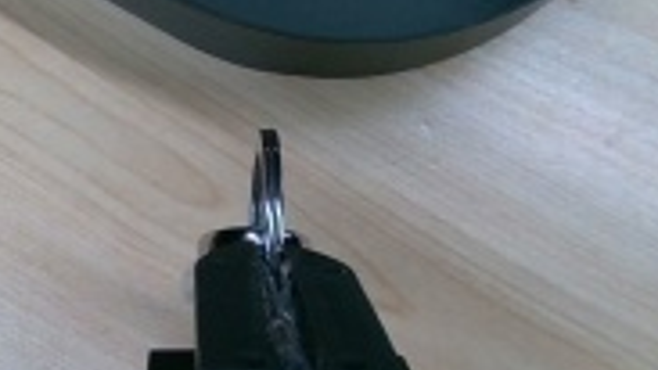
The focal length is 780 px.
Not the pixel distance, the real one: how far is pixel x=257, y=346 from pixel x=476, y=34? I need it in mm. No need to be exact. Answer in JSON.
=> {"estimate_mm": 106}
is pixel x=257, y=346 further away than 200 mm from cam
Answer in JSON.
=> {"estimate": false}
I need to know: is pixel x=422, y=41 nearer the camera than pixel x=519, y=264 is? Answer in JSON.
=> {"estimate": true}
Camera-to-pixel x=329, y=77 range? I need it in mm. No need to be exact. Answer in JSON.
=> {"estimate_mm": 182}
